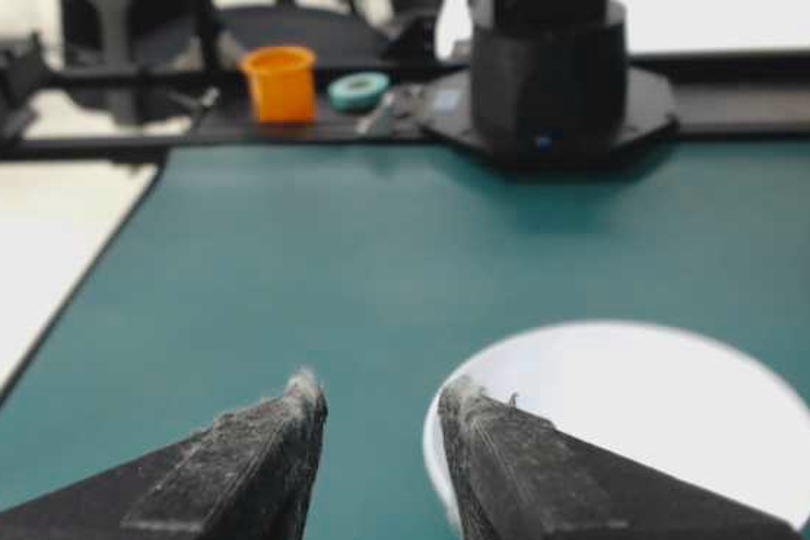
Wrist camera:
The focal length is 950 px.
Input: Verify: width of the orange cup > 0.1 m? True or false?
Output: false
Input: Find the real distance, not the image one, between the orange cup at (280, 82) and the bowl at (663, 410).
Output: 0.510 m
